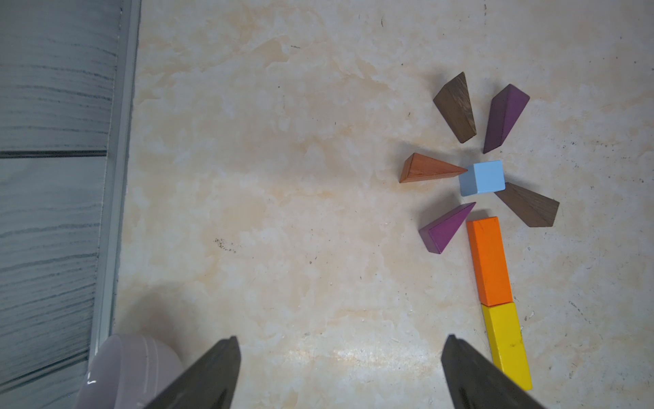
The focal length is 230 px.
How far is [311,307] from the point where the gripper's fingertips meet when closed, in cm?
16.9

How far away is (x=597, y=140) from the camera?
26.8 cm

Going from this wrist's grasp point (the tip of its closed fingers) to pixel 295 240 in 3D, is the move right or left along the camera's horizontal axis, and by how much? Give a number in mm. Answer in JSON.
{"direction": "left", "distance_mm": 44}

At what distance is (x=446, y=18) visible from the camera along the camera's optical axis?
0.268 meters

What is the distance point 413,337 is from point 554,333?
0.536 ft

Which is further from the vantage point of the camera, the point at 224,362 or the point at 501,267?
the point at 501,267

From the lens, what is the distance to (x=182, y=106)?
25.9 centimetres

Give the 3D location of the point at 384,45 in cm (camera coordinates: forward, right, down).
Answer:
(26.5, 5.7, -18.6)

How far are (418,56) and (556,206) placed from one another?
21.1 cm

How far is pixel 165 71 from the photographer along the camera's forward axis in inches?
10.22

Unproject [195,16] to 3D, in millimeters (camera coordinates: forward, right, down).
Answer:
(262, -160, -214)

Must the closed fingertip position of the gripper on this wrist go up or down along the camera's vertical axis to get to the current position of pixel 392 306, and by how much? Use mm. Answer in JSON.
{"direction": "down", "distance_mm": 44}

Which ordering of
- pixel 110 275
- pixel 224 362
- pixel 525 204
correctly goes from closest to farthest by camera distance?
pixel 224 362
pixel 525 204
pixel 110 275

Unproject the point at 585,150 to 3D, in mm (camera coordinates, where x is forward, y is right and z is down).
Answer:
(267, 293, -74)

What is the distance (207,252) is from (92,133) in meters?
0.206

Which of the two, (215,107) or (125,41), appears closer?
(215,107)

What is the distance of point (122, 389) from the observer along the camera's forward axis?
0.171 meters

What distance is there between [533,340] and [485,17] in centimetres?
35.5

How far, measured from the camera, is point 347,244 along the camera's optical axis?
0.849 feet

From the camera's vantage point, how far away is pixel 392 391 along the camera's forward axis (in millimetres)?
255

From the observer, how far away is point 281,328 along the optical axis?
0.255 m

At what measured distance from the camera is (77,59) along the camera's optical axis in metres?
0.261

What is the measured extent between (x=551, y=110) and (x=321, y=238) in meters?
0.303

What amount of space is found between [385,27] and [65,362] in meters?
0.524

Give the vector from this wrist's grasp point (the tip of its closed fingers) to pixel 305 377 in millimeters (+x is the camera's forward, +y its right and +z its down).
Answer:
(158, -33, 116)

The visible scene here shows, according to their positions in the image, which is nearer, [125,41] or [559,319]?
[559,319]

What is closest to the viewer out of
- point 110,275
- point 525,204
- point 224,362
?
point 224,362
